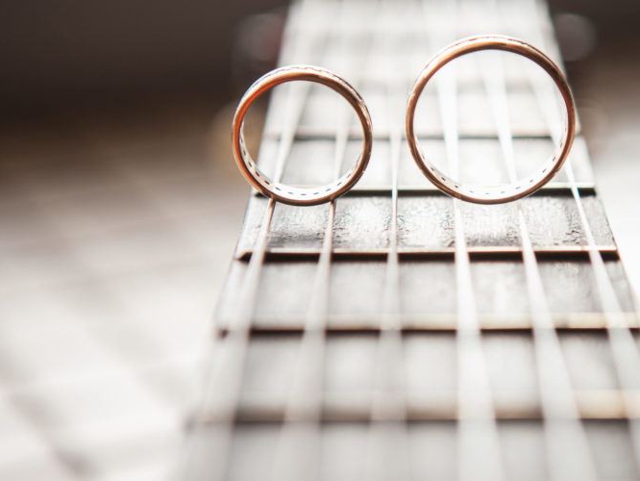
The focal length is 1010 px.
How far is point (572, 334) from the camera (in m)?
0.12
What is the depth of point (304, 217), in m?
0.14
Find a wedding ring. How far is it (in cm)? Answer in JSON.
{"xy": [491, 189], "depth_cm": 14.0}
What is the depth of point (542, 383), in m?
0.12
